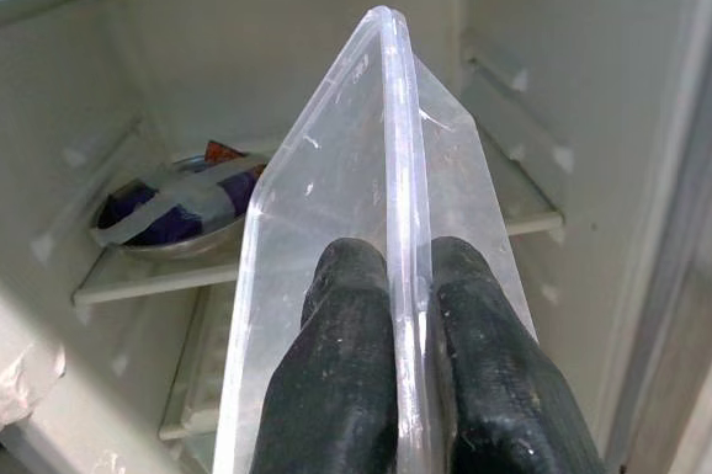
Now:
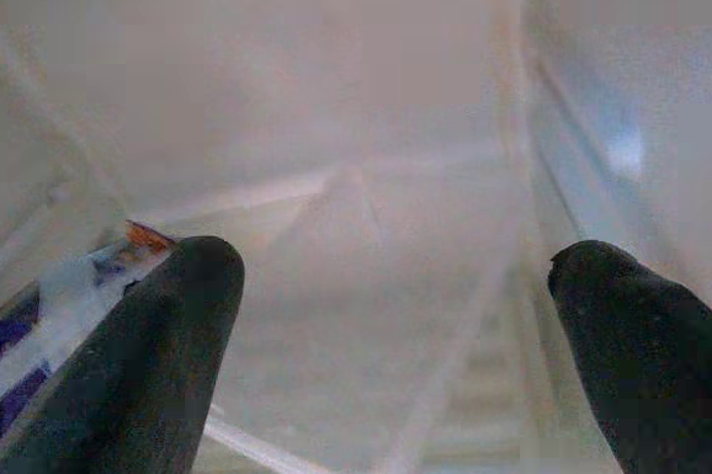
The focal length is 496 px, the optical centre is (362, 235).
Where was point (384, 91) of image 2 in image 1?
hidden
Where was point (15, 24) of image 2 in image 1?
[165, 32]
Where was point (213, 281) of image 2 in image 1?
on the gripper
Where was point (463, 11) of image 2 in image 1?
[442, 43]
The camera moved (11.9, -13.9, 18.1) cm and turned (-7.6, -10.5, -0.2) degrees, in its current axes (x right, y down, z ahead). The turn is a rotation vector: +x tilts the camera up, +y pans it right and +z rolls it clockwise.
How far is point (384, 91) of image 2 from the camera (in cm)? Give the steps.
Same point in image 1: hidden, so can't triangulate
Estimated depth ≈ 32.1 cm
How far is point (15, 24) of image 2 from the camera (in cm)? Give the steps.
Same point in image 1: (165, 32)
Lens distortion: small
With the camera's turn undone = (165, 32) rotated by (7.6, 10.5, 0.2) degrees = (256, -36)
Parallax in x = 256 − 15 = 241 px
Pixels from centre = 256 − 362 = -106 px
Depth = (focal length × move right − pixels from centre × move ahead) / parallax = (496 × 11.9 − (-106) × 18.1) / 241 = (5902.4 − (-1918.6)) / 241 = 7821 / 241 = 32.5 cm
